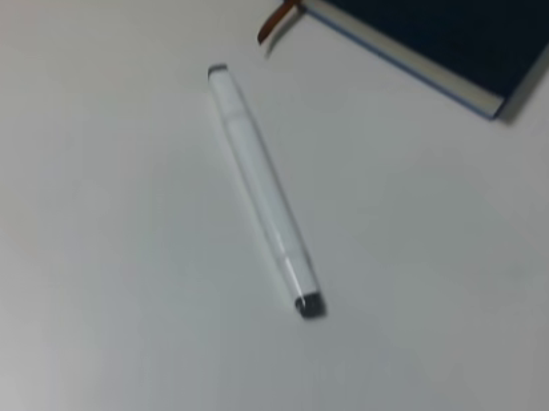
[INFO] camera depth of pixel (232, 309) (cm): 39.6
[INFO] pixel (459, 311) distance to camera (cm): 40.4
[INFO] straight-line distance pixel (232, 309) to pixel (452, 319) (cm): 11.0
